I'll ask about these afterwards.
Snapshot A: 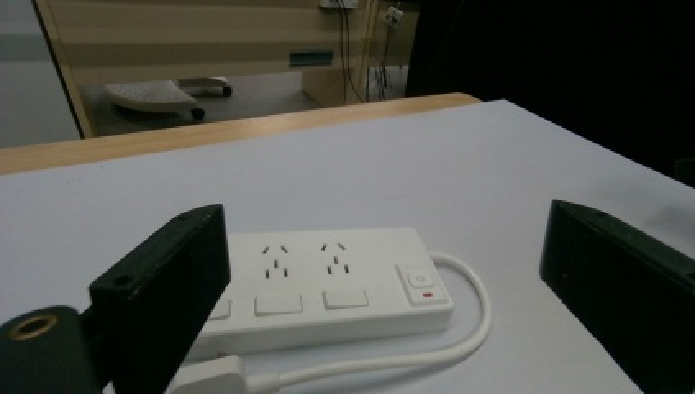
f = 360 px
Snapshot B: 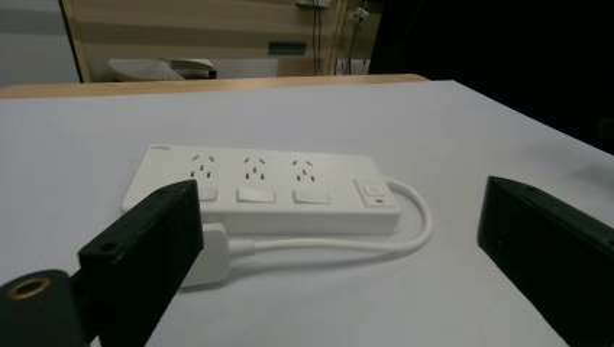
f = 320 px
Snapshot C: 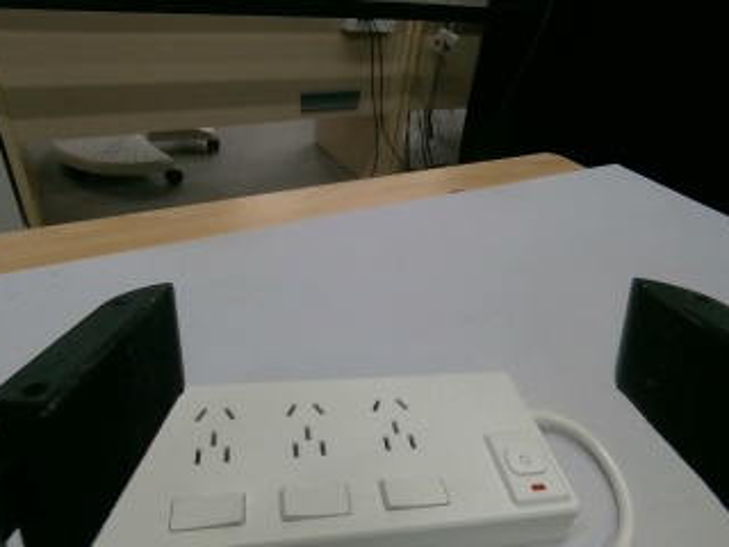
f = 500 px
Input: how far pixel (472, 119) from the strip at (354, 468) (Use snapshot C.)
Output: 59.9 in
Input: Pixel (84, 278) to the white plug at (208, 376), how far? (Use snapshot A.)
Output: 5.8 in
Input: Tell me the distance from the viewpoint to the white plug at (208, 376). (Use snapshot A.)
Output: 6.9 in
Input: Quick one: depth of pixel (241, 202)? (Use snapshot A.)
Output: 13.6 in
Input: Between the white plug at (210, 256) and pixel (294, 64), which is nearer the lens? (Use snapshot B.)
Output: The white plug at (210, 256)
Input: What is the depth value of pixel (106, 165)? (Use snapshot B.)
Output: 11.1 in
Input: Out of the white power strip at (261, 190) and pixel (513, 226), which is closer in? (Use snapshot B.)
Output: Pixel (513, 226)
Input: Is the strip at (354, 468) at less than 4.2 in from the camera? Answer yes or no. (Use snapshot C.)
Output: No
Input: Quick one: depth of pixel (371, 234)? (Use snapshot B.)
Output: 10.6 in
